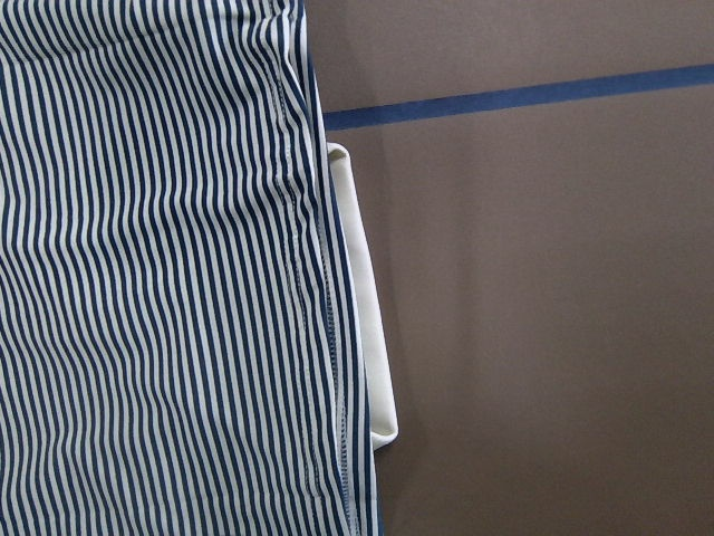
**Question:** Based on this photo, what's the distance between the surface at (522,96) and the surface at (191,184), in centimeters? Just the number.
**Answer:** 18.3

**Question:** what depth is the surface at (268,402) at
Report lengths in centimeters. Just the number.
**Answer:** 27.9

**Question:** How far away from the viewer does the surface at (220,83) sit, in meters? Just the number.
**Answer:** 0.269

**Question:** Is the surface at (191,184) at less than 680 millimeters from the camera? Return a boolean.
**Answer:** true

